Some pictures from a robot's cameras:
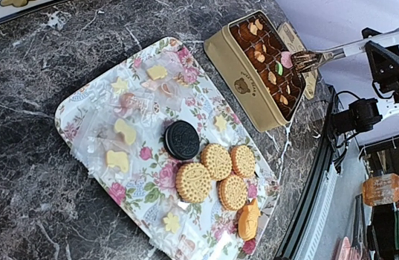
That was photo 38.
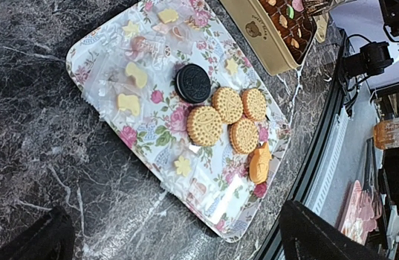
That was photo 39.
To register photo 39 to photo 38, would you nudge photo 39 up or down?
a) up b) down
b
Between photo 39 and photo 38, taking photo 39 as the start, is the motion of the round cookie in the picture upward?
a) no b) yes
a
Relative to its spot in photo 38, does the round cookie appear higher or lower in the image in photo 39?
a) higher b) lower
a
